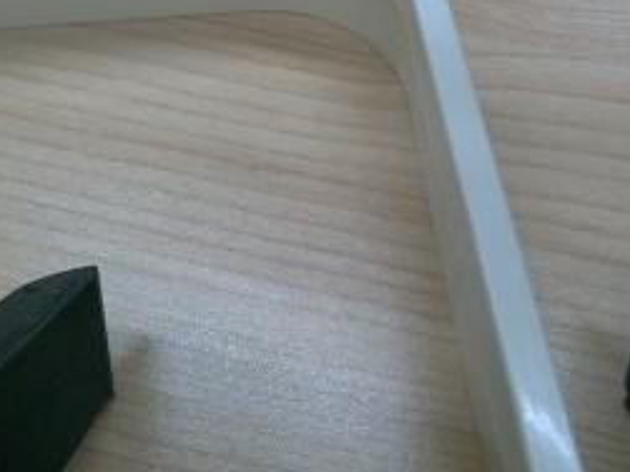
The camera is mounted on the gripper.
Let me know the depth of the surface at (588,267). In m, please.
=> about 0.110 meters
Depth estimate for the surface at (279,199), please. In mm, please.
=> about 118 millimeters
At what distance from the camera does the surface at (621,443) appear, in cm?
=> about 9.4 centimeters
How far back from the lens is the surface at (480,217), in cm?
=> about 8.1 centimeters
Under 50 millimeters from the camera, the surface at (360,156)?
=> no
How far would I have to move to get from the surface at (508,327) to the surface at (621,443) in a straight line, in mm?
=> about 41 millimeters
